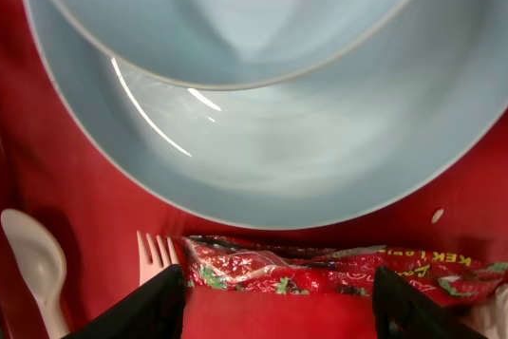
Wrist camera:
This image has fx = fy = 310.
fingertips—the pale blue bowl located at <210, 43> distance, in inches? 3.9 inches
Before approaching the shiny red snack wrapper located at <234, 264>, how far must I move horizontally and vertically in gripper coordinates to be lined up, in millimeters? 21 millimeters left and 32 millimeters down
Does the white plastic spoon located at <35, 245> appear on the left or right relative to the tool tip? left
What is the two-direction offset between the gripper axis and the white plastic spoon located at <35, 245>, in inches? 5.1 inches left and 1.3 inches down
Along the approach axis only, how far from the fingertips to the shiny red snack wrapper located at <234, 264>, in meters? 0.042 meters
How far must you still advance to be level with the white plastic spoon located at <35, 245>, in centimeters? 5.7 centimeters
